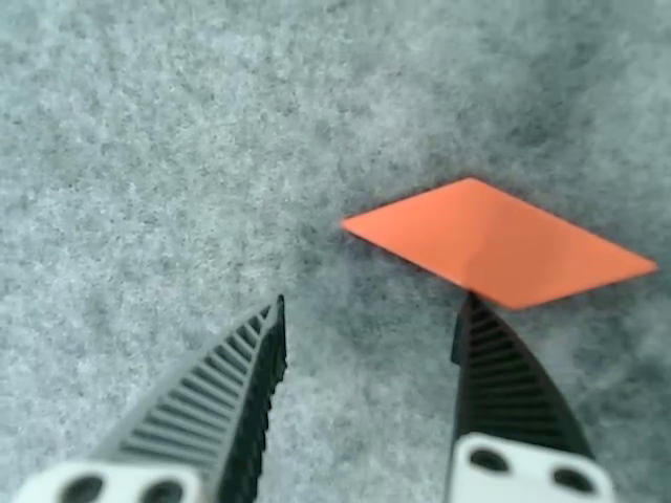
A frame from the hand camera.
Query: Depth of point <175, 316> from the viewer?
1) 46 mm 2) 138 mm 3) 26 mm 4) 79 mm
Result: 2
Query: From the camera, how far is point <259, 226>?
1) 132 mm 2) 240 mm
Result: 1
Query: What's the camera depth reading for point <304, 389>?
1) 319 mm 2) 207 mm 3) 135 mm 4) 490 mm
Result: 3
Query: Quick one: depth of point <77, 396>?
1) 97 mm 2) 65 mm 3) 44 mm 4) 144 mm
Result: 4
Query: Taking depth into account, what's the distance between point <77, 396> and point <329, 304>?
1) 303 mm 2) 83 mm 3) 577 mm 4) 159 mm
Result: 2
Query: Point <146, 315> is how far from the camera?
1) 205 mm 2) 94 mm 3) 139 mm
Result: 3
